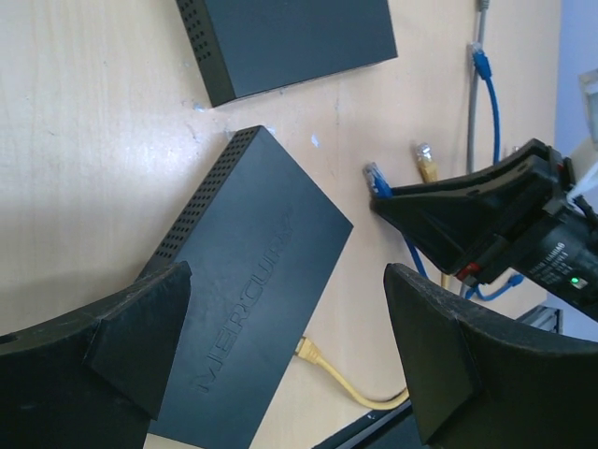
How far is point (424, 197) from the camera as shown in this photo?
0.266 metres

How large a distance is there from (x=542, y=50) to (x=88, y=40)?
0.664m

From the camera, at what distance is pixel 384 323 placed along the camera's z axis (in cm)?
32.5

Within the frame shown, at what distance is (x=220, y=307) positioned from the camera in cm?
18.4

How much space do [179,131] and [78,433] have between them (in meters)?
0.147

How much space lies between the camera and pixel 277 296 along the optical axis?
0.690 ft

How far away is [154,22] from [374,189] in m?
0.191

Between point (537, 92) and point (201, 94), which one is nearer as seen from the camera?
point (201, 94)

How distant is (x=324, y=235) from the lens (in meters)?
0.234

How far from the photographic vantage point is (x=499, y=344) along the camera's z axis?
0.066 metres

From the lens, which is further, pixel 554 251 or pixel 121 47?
pixel 554 251

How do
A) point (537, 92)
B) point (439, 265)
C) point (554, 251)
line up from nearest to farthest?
1. point (554, 251)
2. point (439, 265)
3. point (537, 92)

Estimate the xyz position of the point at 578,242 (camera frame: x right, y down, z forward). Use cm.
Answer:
(17.5, 0.8, 22.8)

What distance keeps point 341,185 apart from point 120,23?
169mm

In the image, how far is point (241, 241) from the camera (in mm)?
191

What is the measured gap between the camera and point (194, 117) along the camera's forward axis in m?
0.194

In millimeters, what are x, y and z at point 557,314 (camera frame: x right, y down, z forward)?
(511, 169, 722)

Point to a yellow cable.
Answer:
[355, 393]
